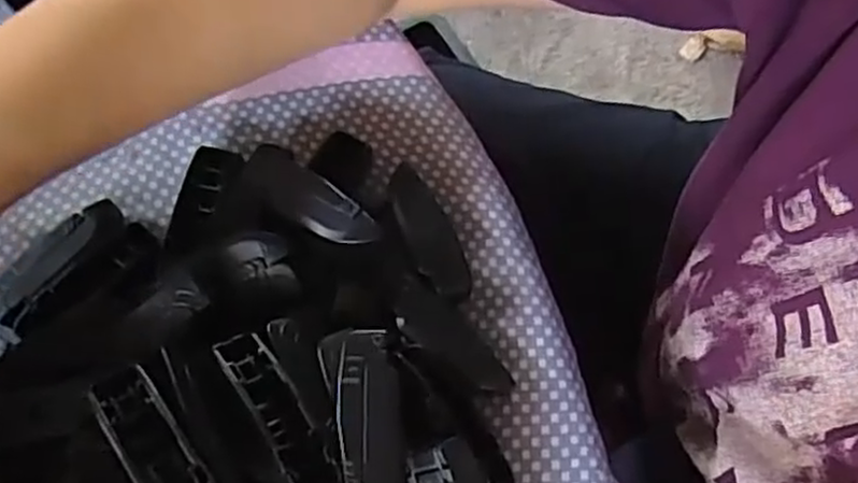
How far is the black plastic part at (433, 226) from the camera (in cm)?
28.4
